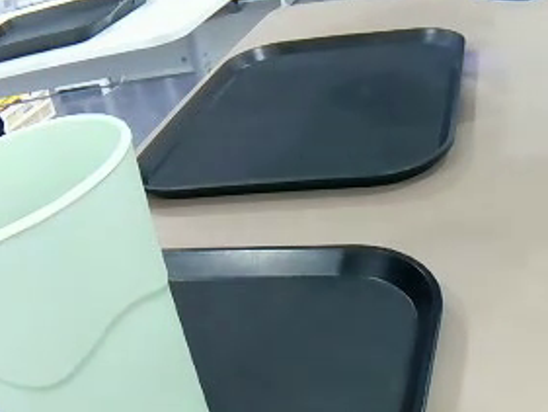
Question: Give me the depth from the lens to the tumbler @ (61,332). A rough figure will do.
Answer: Approximately 0.20 metres.

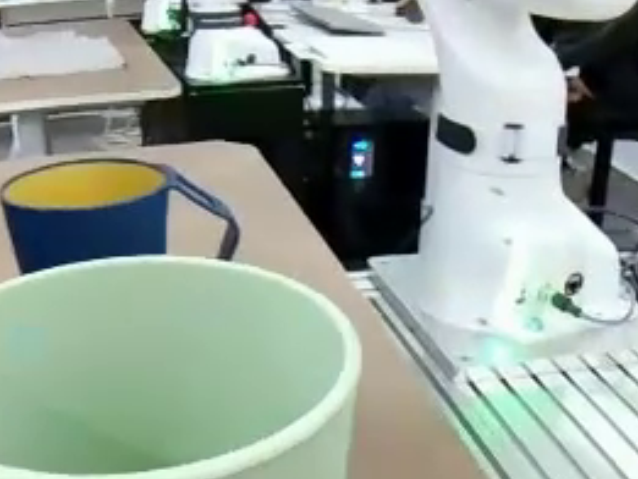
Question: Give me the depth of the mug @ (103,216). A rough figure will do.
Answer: Approximately 0.36 metres.

